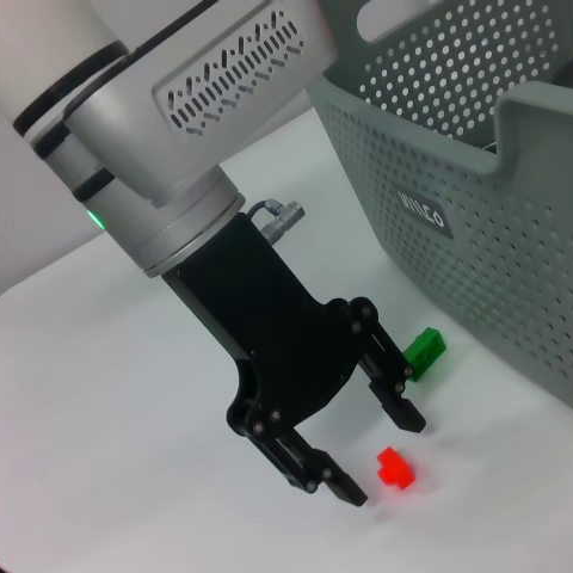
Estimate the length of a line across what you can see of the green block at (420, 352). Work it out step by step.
True size ≈ 1.9 cm
Edges: (411, 343), (433, 364)
Apparent size = √((433 − 411)² + (364 − 343)²) = 30 px
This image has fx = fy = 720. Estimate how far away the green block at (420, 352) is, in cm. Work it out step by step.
Depth = focal length × true size / apparent size = 720 × 1.9 / 30 = 45.6 cm
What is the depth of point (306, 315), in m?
0.32
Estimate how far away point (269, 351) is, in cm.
31.1
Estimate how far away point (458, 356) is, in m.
0.43
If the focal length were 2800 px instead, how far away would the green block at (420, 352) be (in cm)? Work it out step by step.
Depth = focal length × true size / apparent size = 2800 × 1.9 / 30 = 177.3 cm
